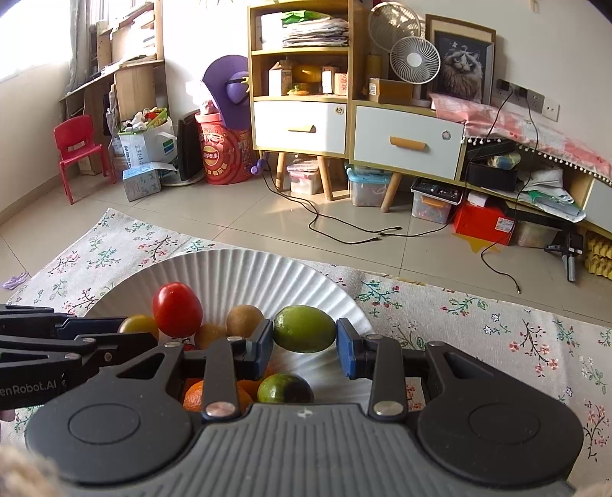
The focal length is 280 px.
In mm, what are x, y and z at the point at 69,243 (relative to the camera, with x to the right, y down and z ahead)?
(-1014, -73, 924)

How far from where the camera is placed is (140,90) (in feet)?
4.119

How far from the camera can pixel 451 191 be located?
877 mm

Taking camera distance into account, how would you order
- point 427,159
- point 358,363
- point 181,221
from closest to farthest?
point 358,363
point 427,159
point 181,221

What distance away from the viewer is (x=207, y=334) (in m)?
0.171

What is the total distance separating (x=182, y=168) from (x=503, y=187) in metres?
1.311

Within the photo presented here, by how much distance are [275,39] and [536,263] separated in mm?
1241

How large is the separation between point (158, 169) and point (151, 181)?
0.069 meters

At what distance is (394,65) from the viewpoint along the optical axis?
0.797m

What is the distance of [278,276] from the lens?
0.677 ft

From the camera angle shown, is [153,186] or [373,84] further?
[153,186]

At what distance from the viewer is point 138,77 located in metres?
1.187

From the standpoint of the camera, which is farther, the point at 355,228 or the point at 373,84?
the point at 355,228

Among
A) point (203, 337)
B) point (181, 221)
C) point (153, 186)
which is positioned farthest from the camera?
point (153, 186)

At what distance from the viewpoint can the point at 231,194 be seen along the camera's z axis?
1180 millimetres

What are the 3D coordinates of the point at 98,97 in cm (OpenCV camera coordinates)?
(-137.1, -108.7, 128.8)

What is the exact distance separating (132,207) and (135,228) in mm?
998

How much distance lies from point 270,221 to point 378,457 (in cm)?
97.5

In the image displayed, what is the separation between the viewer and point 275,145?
1.023 metres

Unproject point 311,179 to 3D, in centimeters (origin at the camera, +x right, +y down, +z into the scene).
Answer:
(3.1, -31.8, 110.0)

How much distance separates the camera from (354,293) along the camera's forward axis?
237 mm

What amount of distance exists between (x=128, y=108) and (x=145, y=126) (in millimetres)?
296

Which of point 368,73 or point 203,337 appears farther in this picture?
point 368,73
